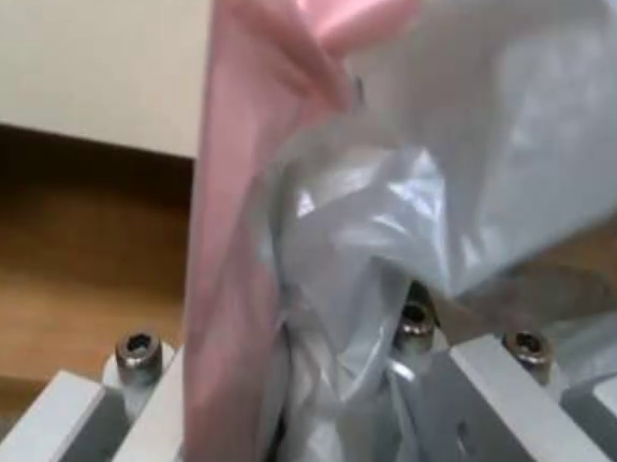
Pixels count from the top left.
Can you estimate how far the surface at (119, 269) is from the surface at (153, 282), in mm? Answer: 38 mm
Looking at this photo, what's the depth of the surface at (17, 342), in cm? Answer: 47.2 cm
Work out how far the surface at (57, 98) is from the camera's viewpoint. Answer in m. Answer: 0.292 m
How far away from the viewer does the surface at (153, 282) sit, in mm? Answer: 551 mm
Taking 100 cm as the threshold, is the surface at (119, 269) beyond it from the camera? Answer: Nope
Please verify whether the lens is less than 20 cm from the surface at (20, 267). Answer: Nope
